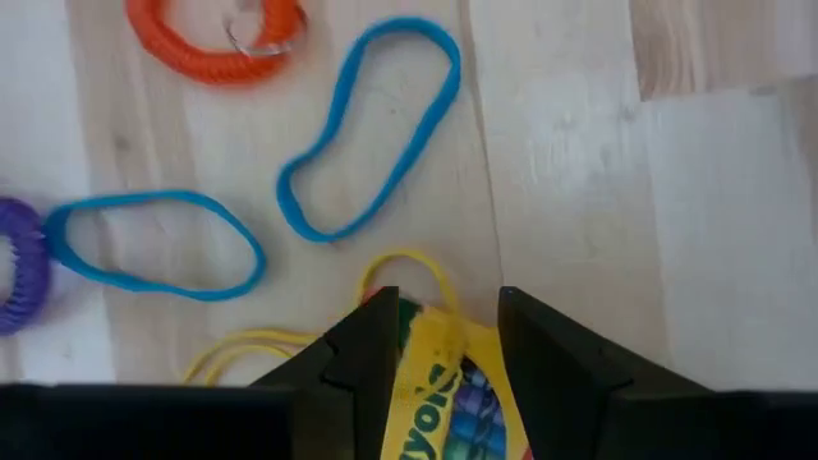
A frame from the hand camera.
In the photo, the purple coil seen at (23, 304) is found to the left of the gripper.
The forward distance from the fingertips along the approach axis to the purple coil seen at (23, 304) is 2 cm.
